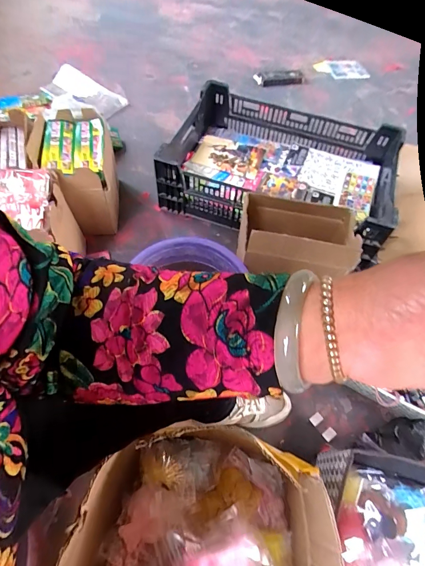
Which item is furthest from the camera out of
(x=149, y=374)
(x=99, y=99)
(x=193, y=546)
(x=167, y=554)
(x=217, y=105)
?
(x=99, y=99)

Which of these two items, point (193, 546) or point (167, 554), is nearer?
point (193, 546)

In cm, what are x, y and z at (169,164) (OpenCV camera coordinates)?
(-10.4, -28.8, 81.4)

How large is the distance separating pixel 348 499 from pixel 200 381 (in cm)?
50.8

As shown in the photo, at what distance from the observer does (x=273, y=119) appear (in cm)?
102.7

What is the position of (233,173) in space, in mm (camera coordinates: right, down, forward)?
(63, -321, 989)

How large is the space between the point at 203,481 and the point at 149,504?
9.9 cm

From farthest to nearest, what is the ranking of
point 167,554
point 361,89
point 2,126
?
point 361,89, point 2,126, point 167,554

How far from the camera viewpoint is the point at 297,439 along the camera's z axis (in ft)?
2.288

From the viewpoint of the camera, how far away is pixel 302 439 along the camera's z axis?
697 mm

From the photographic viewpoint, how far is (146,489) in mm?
541

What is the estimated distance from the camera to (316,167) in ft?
3.332

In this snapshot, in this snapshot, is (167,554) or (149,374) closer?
(149,374)

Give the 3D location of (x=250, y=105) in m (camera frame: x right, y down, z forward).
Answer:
(0.113, -0.529, 1.005)

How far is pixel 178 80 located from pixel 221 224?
31.61 inches

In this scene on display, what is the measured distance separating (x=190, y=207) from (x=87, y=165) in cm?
28.5

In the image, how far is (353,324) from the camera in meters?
0.179

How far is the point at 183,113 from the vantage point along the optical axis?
4.149ft

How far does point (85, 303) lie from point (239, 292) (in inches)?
4.22

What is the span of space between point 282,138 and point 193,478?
955mm

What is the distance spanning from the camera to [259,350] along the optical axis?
0.633 ft

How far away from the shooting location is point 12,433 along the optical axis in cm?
21.8
